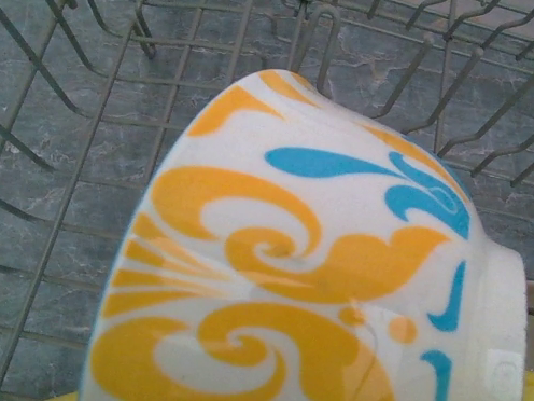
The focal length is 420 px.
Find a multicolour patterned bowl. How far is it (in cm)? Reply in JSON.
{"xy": [312, 315], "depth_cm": 5.7}
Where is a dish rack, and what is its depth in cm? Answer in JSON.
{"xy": [494, 71], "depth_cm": 35.3}
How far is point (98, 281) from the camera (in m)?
0.26
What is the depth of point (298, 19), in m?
0.32
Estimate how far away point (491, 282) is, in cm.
7.1
